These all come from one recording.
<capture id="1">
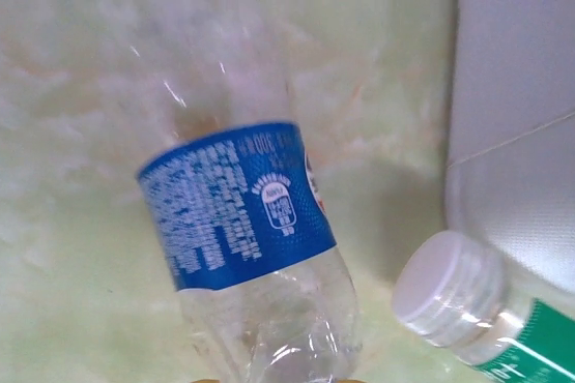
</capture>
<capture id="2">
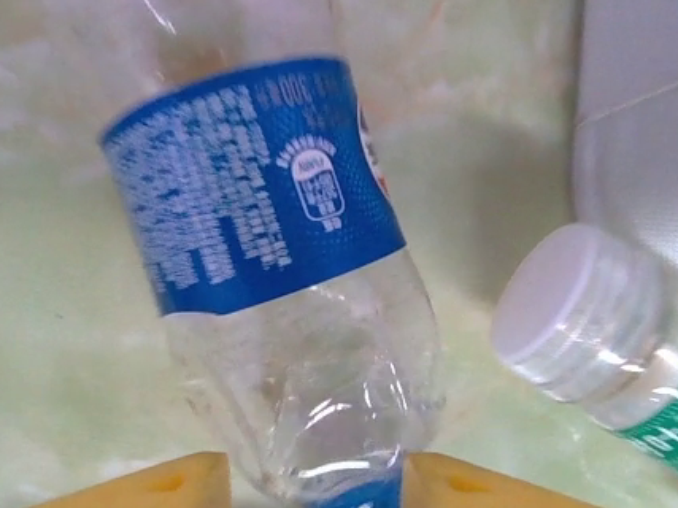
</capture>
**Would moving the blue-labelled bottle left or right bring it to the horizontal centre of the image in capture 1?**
right

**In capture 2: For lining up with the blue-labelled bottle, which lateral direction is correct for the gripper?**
left

